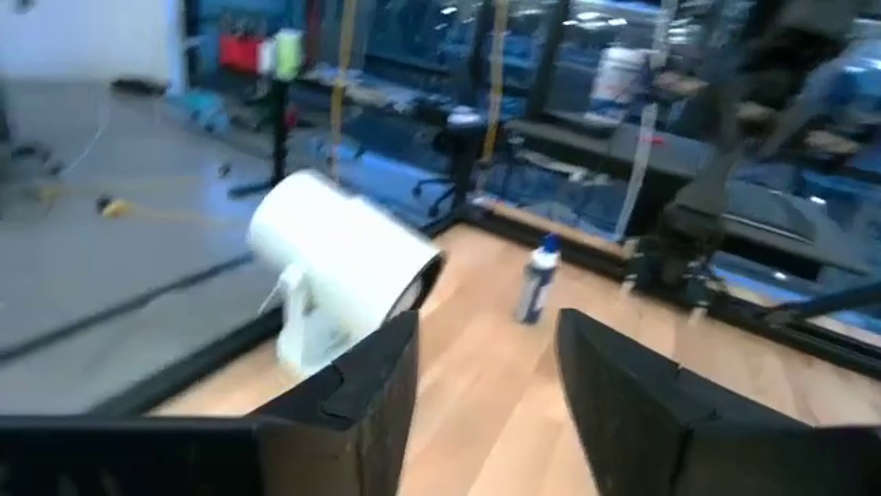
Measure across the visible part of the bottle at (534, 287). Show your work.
Physical size: about 11.6 cm
Edges: (523, 321), (552, 235)
Size in the image = sqrt((552 - 523)^2 + (321 - 235)^2) = 91 px
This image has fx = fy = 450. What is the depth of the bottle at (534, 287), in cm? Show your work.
Depth = focal length * physical size / size in the image = 450 * 11.6 / 91 = 57.4 cm
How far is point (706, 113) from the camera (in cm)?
42.0
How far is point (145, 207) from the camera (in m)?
2.491
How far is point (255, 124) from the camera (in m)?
3.417
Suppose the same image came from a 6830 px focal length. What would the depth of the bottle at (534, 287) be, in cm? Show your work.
Depth = focal length * physical size / size in the image = 6830 * 11.6 / 91 = 870.6 cm
